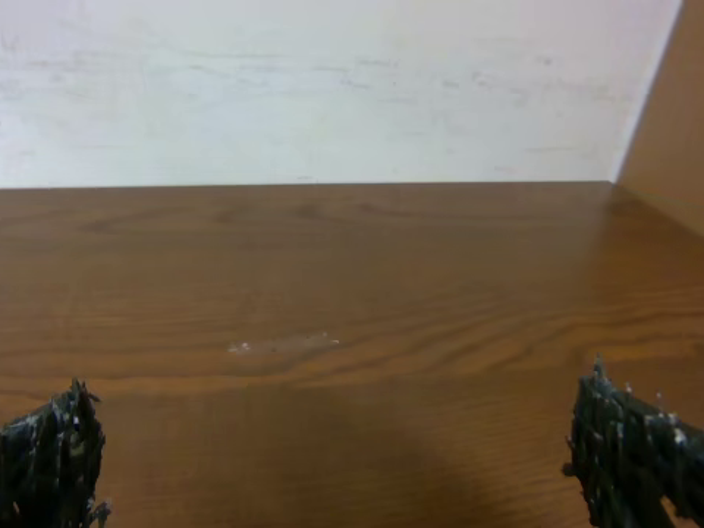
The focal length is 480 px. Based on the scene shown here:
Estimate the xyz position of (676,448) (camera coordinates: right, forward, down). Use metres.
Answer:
(0.046, 0.070, 0.026)

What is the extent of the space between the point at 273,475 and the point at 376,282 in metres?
0.21

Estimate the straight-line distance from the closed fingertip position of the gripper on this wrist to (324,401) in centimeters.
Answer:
22.6

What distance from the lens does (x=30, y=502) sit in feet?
0.24

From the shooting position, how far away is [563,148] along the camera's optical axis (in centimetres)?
66.9

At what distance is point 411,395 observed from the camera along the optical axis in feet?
1.06

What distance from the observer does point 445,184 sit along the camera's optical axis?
648 mm

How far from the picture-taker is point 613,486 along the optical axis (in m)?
0.08

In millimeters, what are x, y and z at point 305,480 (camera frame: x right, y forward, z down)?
(-26, 264, 120)

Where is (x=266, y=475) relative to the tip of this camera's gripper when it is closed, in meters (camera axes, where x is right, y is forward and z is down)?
(-0.043, 0.168, 0.084)

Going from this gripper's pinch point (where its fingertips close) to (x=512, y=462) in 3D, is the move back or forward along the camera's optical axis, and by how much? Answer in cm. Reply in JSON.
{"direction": "forward", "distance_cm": 19.0}

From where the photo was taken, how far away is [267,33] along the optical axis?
51.5 cm

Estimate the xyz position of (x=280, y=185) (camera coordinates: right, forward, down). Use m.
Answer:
(-0.092, 0.609, -0.101)

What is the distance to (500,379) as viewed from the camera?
34.2 cm

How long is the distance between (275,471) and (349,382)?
3.29 inches

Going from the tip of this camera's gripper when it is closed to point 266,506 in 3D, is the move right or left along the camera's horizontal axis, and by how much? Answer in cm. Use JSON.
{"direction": "left", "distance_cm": 4.0}

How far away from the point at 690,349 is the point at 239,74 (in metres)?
0.50

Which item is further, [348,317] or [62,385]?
[348,317]

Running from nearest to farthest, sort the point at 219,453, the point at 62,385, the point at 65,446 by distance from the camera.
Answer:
1. the point at 65,446
2. the point at 219,453
3. the point at 62,385

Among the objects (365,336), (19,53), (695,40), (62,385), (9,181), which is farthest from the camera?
(695,40)

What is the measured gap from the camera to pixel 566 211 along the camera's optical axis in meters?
0.60

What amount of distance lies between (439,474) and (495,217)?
361 mm

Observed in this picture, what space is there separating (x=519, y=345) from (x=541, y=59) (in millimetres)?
402

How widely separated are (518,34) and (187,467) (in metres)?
0.58

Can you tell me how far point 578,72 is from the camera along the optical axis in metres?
0.62

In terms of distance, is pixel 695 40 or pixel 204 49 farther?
pixel 695 40

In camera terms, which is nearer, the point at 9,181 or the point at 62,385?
the point at 62,385
